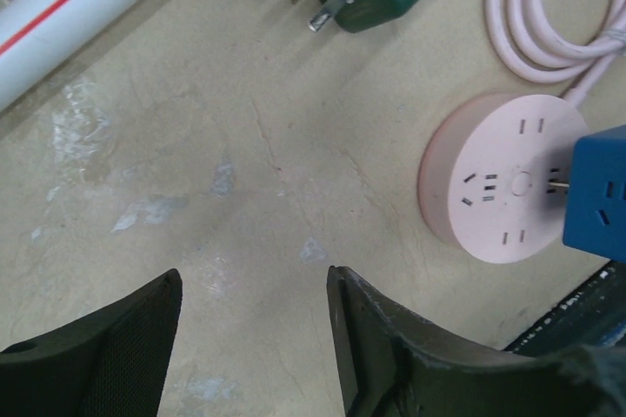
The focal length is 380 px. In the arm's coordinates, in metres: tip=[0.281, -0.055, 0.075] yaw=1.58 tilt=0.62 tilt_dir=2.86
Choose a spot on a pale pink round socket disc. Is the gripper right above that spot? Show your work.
Pale pink round socket disc: pixel (501, 145)
Where the gripper would land: (241, 226)
Error right in the picture ≈ 0.140 m
Error up in the picture ≈ 0.047 m
Picture right, in the arm's axes = (cos(yaw), sin(yaw)) = (cos(1.58), sin(1.58)) = (-0.009, 1.000)
Picture up, in the arm's axes = (-sin(yaw), cos(yaw)) = (-1.000, -0.009)
Move = error right · picture right + error up · picture up = 0.140 · (-0.009, 1.000) + 0.047 · (-1.000, -0.009) = (-0.048, 0.140) m
Goal = tip + move = (0.281, -0.055) + (-0.048, 0.140) = (0.233, 0.085) m
Length of the move = √((-0.048)² + 0.140²) = 0.148 m
Lined up (within 0.02 m)? 0.148 ≥ 0.02, so no
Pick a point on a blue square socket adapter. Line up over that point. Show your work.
Blue square socket adapter: pixel (603, 221)
Where the gripper would land: (241, 226)
Error right in the picture ≈ 0.173 m
Error up in the picture ≈ 0.012 m
Picture right, in the arm's axes = (cos(yaw), sin(yaw)) = (cos(1.58), sin(1.58)) = (-0.009, 1.000)
Picture up, in the arm's axes = (-sin(yaw), cos(yaw)) = (-1.000, -0.009)
Move = error right · picture right + error up · picture up = 0.173 · (-0.009, 1.000) + 0.012 · (-1.000, -0.009) = (-0.014, 0.173) m
Goal = tip + move = (0.281, -0.055) + (-0.014, 0.173) = (0.267, 0.118) m
Length of the move = √((-0.014)² + 0.173²) = 0.174 m
Lined up already (within 0.02 m)? 0.174 ≥ 0.02, so no
